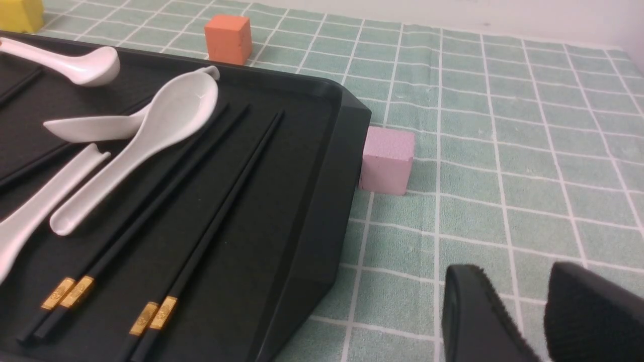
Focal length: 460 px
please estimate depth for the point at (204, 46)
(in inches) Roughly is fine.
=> 21 in
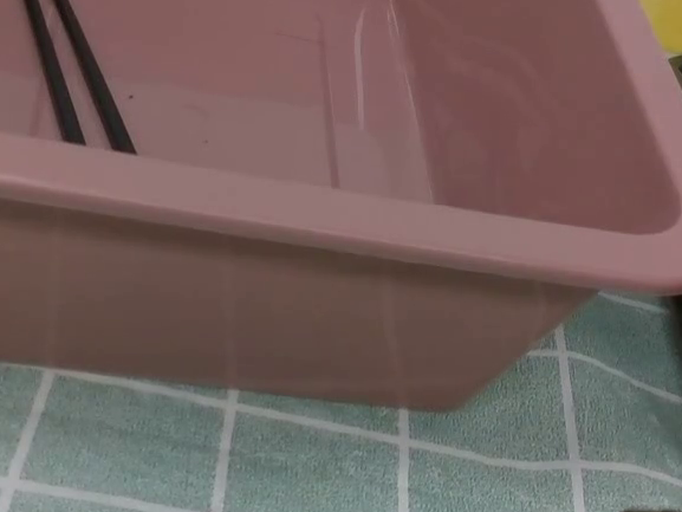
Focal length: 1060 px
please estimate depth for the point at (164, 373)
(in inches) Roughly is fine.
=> 10 in
